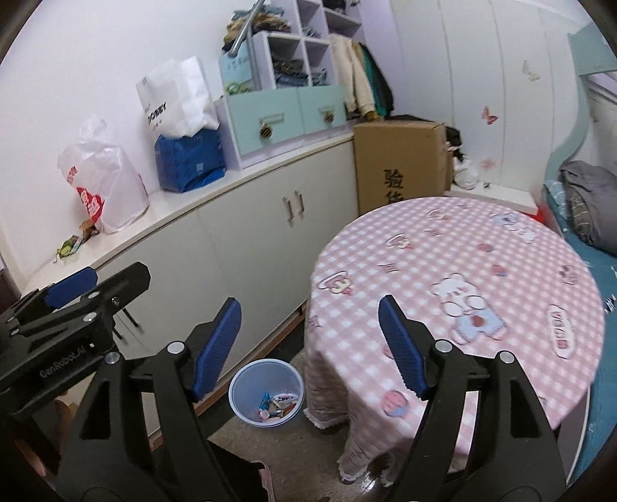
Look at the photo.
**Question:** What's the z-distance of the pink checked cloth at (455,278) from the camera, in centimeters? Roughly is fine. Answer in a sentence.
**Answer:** It's about 31 centimetres away.

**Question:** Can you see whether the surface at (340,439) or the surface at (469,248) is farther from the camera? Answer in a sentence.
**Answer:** The surface at (340,439) is farther.

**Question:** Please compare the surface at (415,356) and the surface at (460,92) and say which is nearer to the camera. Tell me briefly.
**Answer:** The surface at (415,356), it seems.

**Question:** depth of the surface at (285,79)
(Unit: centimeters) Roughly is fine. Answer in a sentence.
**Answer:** I'd say 90 centimetres.

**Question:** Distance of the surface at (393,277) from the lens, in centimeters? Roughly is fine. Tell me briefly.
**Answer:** Around 35 centimetres.

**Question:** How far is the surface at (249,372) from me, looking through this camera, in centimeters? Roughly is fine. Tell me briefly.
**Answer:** Depth: 71 centimetres.

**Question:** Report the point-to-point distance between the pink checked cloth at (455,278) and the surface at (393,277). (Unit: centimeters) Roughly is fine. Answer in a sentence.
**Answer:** The distance is about 10 centimetres.

